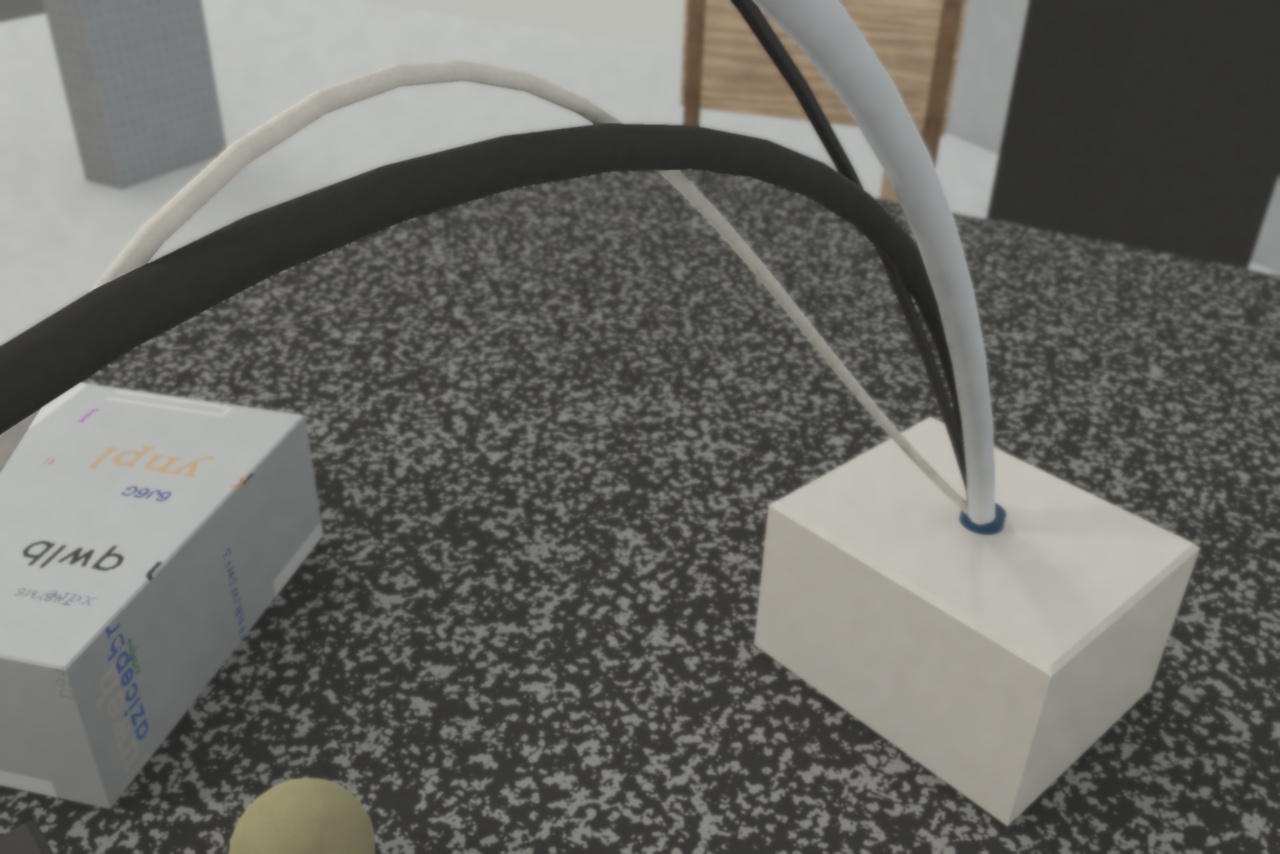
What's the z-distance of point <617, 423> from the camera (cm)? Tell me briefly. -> Estimated at 60.4 cm.
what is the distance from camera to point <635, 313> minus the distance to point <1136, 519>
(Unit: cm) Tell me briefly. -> By about 30.3 cm.
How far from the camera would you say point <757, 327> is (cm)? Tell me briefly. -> Roughly 70.7 cm from the viewpoint.
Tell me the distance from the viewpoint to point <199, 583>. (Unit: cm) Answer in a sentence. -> It's about 41.7 cm away.
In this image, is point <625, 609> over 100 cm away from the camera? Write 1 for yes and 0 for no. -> 0
